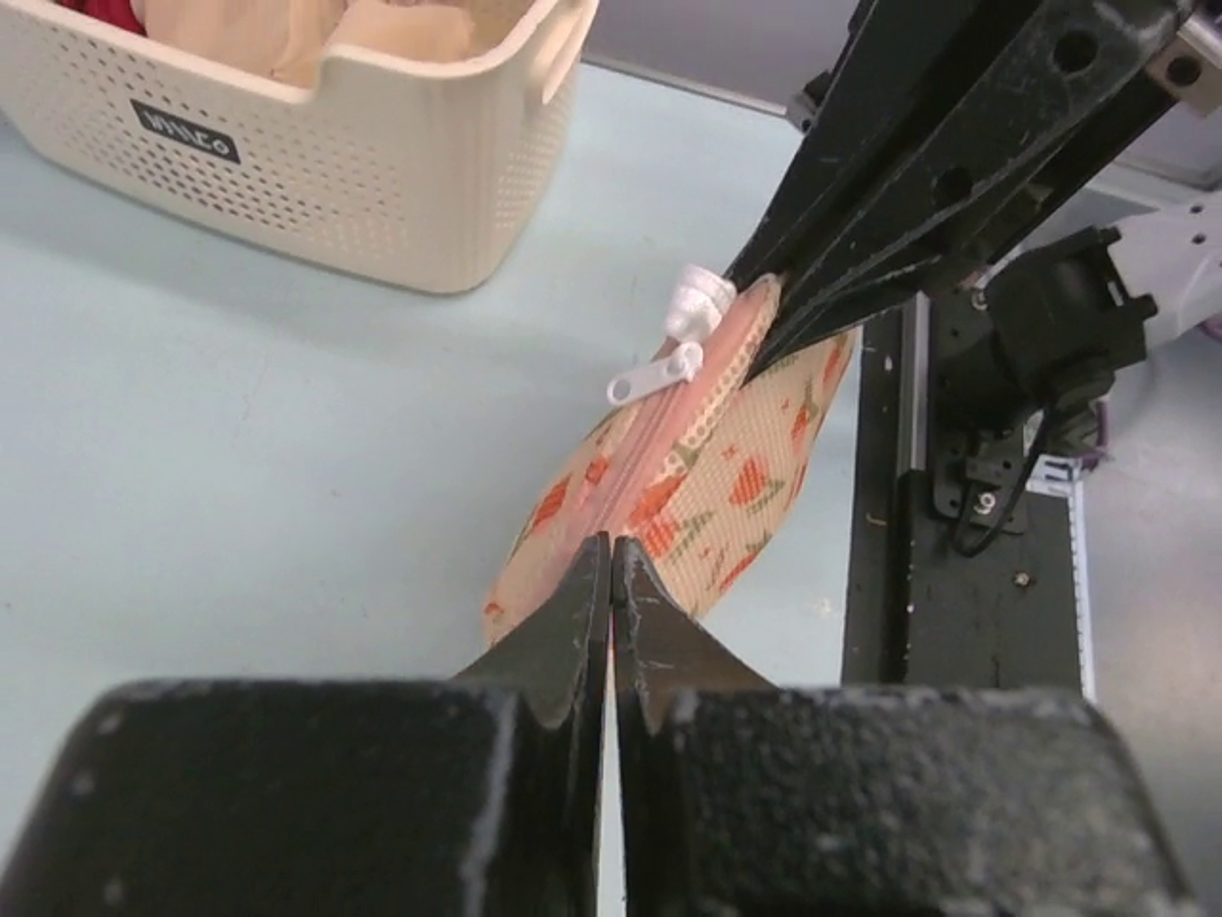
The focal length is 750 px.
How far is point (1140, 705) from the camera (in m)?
0.47
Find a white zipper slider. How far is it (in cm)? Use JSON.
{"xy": [638, 383], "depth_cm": 17.7}
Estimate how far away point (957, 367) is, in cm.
51.9
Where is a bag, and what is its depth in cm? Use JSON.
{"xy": [694, 449], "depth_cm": 17.1}
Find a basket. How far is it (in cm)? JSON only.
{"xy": [401, 172], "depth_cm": 39.9}
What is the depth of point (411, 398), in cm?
47.9
